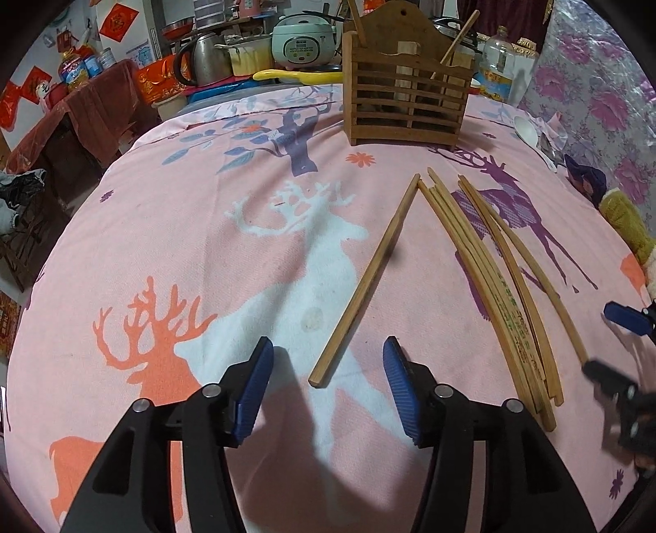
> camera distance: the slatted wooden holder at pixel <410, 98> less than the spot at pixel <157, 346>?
nope
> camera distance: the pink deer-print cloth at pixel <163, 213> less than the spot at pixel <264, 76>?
yep
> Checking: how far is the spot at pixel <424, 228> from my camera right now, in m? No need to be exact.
0.18
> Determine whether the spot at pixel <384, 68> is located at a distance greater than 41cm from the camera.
nope
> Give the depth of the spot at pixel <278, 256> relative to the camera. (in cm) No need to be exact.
16
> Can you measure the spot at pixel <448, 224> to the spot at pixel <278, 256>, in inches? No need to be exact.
5
